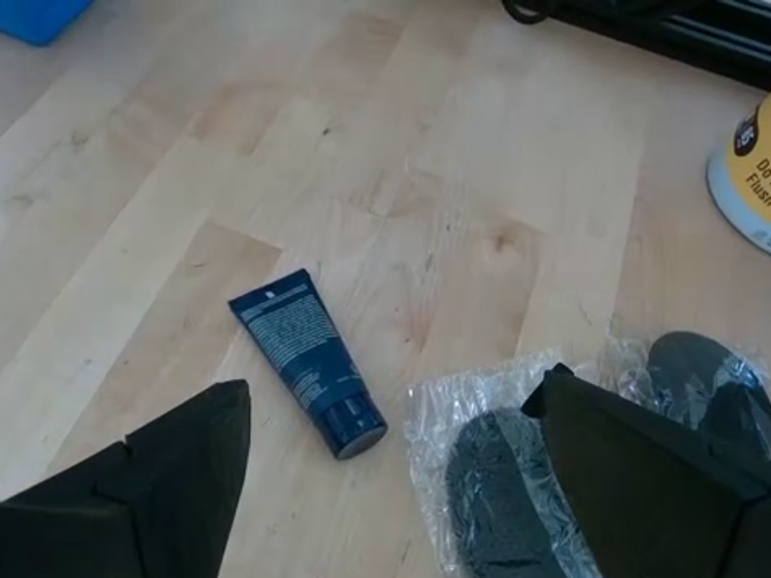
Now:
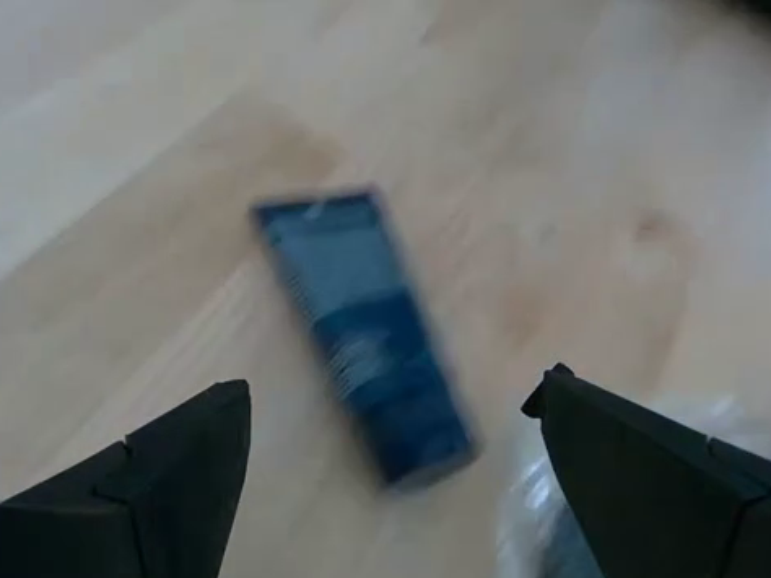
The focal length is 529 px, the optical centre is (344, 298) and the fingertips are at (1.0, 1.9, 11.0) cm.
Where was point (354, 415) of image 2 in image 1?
[314, 419]
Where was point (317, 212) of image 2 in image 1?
[273, 291]
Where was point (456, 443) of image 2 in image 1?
[373, 424]
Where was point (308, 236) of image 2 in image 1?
[267, 315]
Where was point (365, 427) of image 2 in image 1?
[320, 426]
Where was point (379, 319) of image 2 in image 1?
[319, 357]
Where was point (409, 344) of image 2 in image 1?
[338, 368]
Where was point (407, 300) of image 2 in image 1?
[336, 339]
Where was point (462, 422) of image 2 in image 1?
[378, 409]
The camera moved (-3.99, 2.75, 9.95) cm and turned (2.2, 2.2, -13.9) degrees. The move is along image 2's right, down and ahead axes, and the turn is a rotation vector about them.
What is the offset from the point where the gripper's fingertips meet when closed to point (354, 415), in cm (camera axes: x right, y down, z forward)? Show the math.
In image 1: (314, 419)
Lens distortion: small
Without the rotation = (314, 419) rotated by (-2.2, -2.2, 13.9) degrees = (262, 427)
Disparity in x = 262 − 354 = -92 px
Pixels from centre = 262 − 344 = -82 px
Depth = (focal length × move right − pixels from centre × move ahead) / disparity = (529 × (-3.99) − (-82) × 9.95) / (-92) = (-2110.71 − (-815.9)) / (-92) = -1294.81 / (-92) = 14.1 cm
Right of the camera = (x − centre x) × depth / focal length = (354 − 344) × 14.1 / 529 = 0.3 cm
Down from the camera = (y − centre y) × depth / focal length = (415 − 298) × 14.1 / 529 = 3.1 cm
From the fingertips = (right, down, depth) − fingertips = (0.3, 3.1, 14.1) − (1.0, 1.9, 11.0) = (-0.7, 1.2, 3.1) cm
Would the fingertips close on that exact spot? no
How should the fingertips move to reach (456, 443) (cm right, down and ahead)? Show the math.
In image 1: (373, 424)
Lens distortion: small
Without the rotation = (373, 424) rotated by (-2.2, -2.2, 13.9) degrees = (319, 446)
Disparity in x = 319 − 456 = -137 px
Pixels from centre = 319 − 344 = -25 px
Depth = (focal length × move right − pixels from centre × move ahead) / disparity = (529 × (-3.99) − (-25) × 9.95) / (-137) = (-2110.71 − (-248.75)) / (-137) = -1861.96 / (-137) = 13.6 cm
Right of the camera = (x − centre x) × depth / focal length = (456 − 344) × 13.6 / 529 = 2.9 cm
Down from the camera = (y − centre y) × depth / focal length = (443 − 298) × 13.6 / 529 = 3.7 cm
From the fingertips = (right, down, depth) − fingertips = (2.9, 3.7, 13.6) − (1.0, 1.9, 11.0) = (1.9, 1.8, 2.6) cm
Would the fingertips close on that exact spot? no
